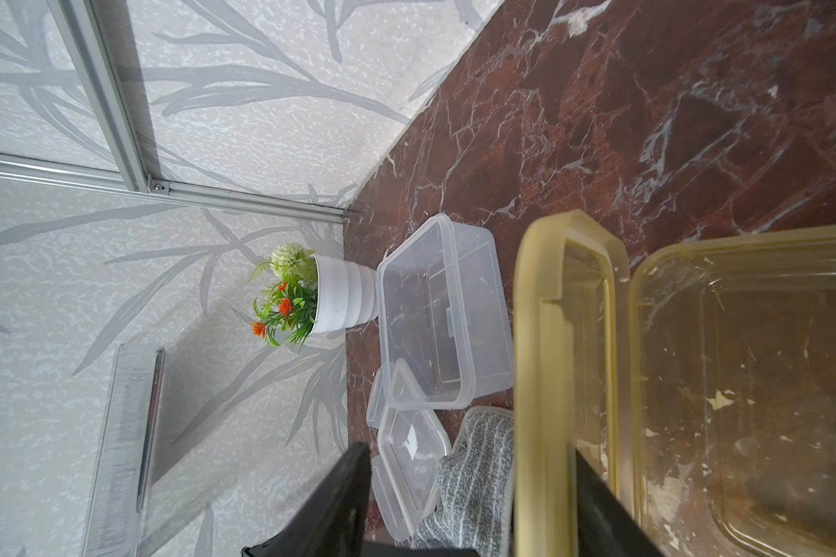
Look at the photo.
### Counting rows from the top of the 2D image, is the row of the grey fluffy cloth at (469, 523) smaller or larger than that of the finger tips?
larger

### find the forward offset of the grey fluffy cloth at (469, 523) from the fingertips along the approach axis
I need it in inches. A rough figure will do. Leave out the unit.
3

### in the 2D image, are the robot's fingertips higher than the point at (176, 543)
yes

